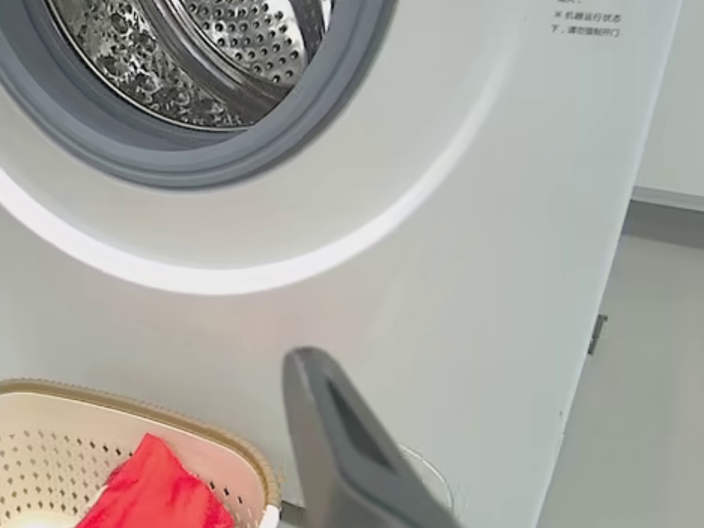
From where this photo was taken, how far away is the surface at column 483, row 325 in centimetres? A rough figure will do.

49 cm

Which object, the surface at column 333, row 233 or the surface at column 208, row 406, has more distance to the camera?

The surface at column 208, row 406

What's the length of the vector from the surface at column 309, row 194 to the surface at column 483, row 325 in centimetres? A rough figure will do.

13 cm

please estimate depth for the surface at column 310, row 172
[centimetres] A rough figure will do.

50 cm

How much is the distance from the surface at column 333, row 233 to the surface at column 310, row 172 in centimetres? A rough figure will do.

4 cm

